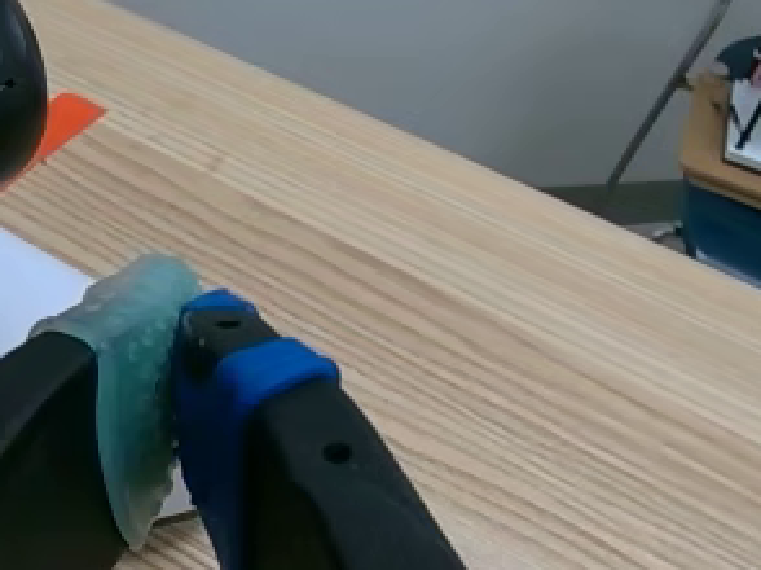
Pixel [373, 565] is 16.6 cm above the table.
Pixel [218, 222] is 0.0 cm above the table.
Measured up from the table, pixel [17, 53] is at 13.6 cm.
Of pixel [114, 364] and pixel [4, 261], pixel [114, 364] is higher.
